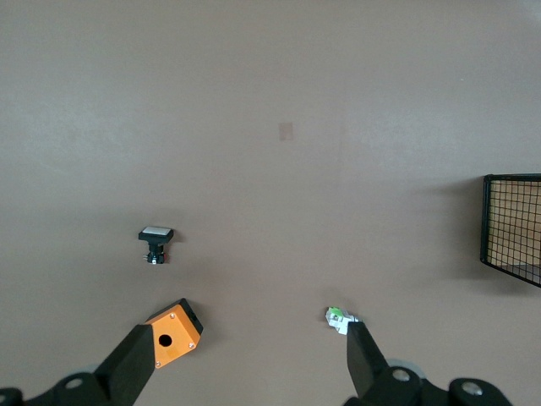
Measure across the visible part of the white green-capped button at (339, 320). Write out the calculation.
Actual size ≈ 3.5 cm
Edge pixels: (335, 329), (345, 311)
Size in pixels = √((345 - 335)² + (329 - 311)²) = 21 px
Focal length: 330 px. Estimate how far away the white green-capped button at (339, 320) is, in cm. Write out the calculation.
Distance from the camera = focal length · actual size / size in pixels = 330 · 3.5 / 21 = 55.0 cm
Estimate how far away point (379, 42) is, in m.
0.541
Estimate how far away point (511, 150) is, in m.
0.562
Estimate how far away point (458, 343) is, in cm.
60.0
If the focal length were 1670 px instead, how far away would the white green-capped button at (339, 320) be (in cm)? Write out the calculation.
Distance from the camera = focal length · actual size / size in pixels = 1670 · 3.5 / 21 = 278.3 cm
